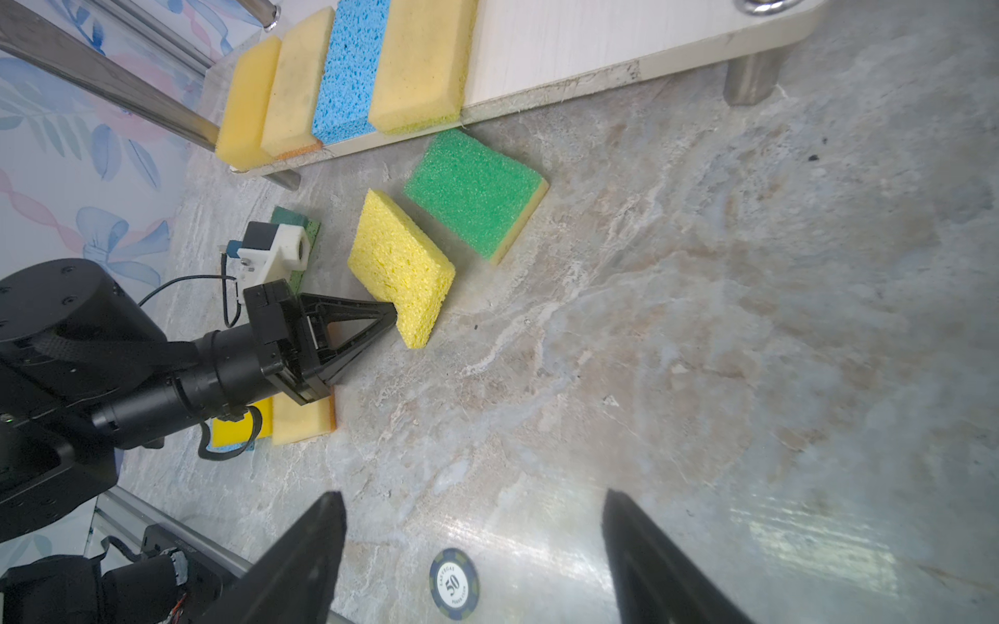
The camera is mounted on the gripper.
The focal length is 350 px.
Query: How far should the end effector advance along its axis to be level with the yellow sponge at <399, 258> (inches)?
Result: 9.0 inches
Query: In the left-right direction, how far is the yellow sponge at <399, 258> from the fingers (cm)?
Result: 6.0 centimeters to the left
